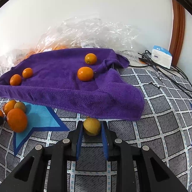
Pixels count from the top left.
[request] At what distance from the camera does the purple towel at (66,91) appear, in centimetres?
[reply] 12.2 centimetres.
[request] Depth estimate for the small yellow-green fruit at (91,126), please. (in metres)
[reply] 0.104 metres.
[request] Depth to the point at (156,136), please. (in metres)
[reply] 0.103 metres.
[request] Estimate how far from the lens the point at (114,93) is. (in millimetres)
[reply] 117 millimetres.
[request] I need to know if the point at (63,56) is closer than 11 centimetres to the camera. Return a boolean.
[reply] False
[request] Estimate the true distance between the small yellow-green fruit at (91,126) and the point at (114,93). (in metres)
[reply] 0.051 metres.
